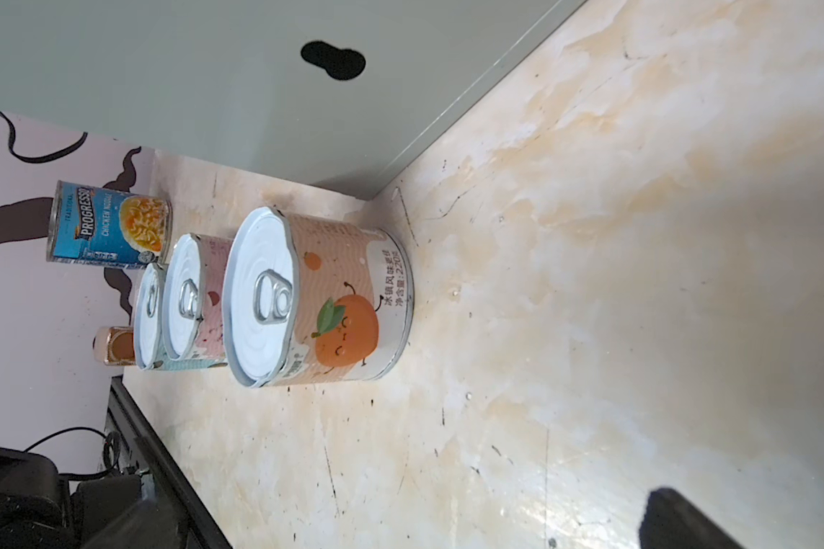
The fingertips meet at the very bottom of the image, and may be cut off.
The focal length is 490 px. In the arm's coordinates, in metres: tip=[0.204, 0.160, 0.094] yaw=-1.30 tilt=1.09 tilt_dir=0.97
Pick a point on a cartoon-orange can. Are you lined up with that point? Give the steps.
Cartoon-orange can: pixel (317, 279)
Where the gripper would land if it went straight down: (616, 471)
Error right in the image ≈ -0.088 m
Error up in the image ≈ 0.063 m
Image right, in the arm's axes = (cos(yaw), sin(yaw)) = (cos(-1.30), sin(-1.30)) = (0.267, -0.964)
Image up, in the arm's axes = (-sin(yaw), cos(yaw)) = (0.964, 0.267)
Move = error right × image right + error up × image up = -0.088 × (0.267, -0.964) + 0.063 × (0.964, 0.267) = (0.037, 0.102) m
Target = tip + move = (0.204, 0.160) + (0.037, 0.102) = (0.241, 0.262) m
Length of the move = √(0.037² + 0.102²) = 0.109 m
Lined up (within 0.02 m)? 0.109 ≥ 0.02, so no
